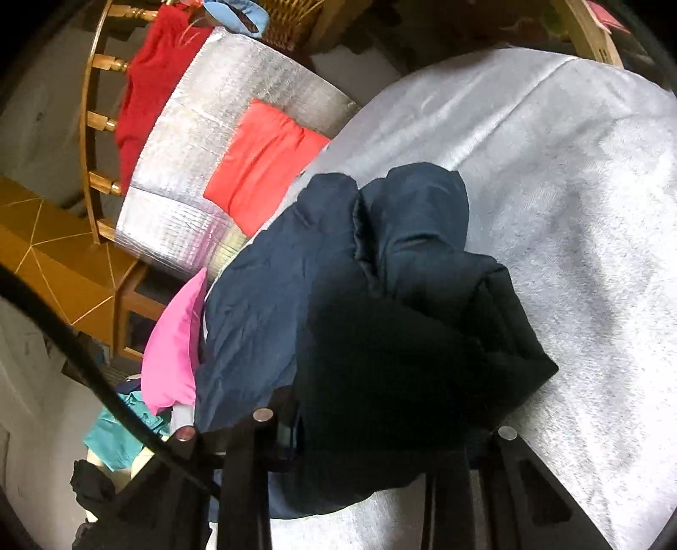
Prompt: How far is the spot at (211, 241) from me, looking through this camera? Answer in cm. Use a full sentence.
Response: The estimated depth of the spot at (211, 241) from the camera is 94.5 centimeters.

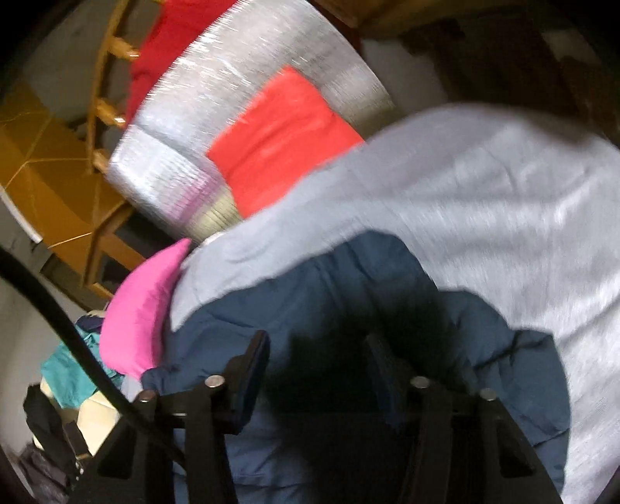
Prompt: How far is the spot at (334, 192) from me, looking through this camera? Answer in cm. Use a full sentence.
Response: The estimated depth of the spot at (334, 192) from the camera is 40.3 centimeters.

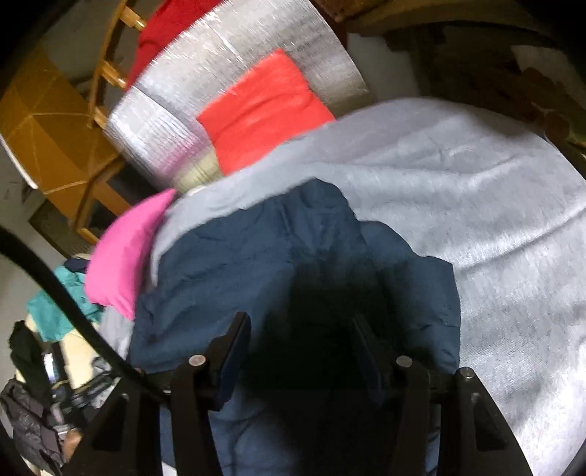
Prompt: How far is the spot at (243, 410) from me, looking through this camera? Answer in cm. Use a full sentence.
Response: The estimated depth of the spot at (243, 410) from the camera is 14.0 centimeters.

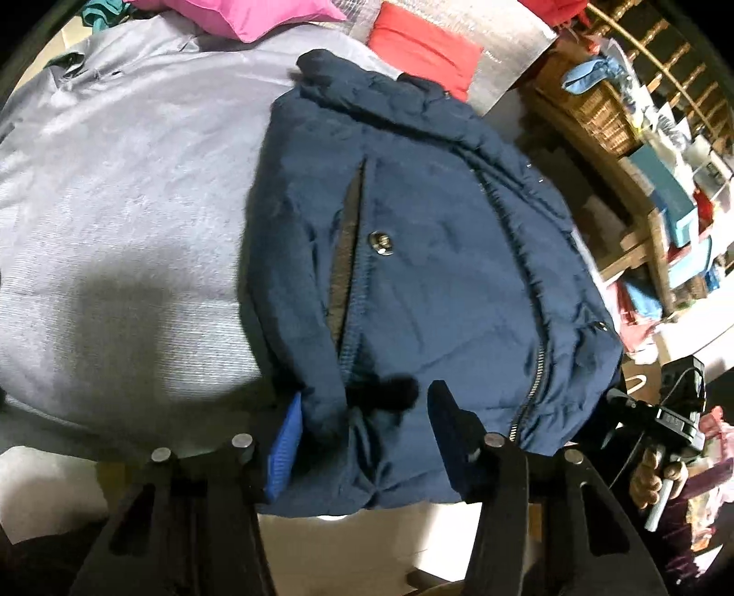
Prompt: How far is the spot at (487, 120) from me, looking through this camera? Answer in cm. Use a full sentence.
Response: The estimated depth of the spot at (487, 120) from the camera is 92.4 centimeters.

